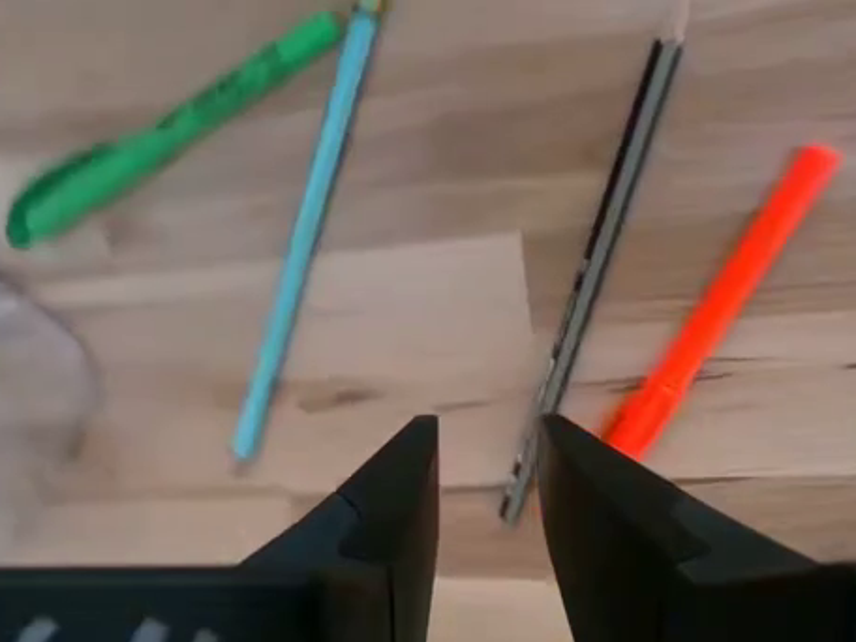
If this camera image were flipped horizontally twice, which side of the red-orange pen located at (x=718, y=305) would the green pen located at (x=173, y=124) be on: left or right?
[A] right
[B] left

B

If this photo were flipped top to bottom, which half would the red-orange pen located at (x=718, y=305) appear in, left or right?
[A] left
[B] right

B

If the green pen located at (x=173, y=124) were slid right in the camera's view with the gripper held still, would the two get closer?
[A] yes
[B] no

A

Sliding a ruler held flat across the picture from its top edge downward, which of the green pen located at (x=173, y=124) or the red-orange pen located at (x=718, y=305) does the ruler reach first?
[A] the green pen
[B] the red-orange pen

A

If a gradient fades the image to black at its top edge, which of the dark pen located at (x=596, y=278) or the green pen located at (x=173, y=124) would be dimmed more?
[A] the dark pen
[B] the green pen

B

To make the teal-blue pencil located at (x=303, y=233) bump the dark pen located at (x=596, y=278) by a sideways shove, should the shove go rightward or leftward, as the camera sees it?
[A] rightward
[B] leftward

A

